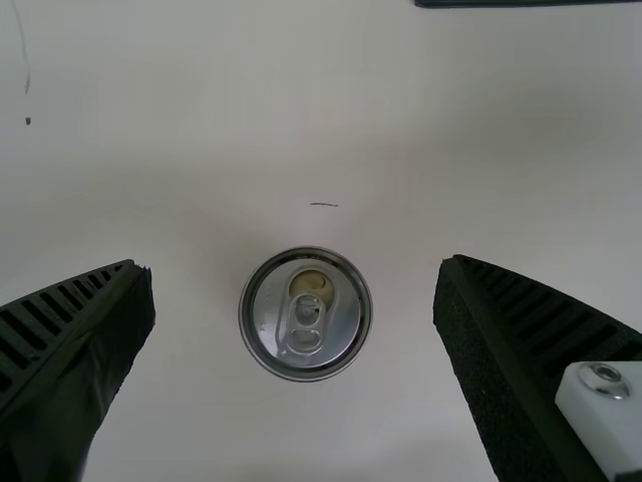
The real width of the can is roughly ten centimetres.
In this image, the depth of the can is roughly thirty-one centimetres.
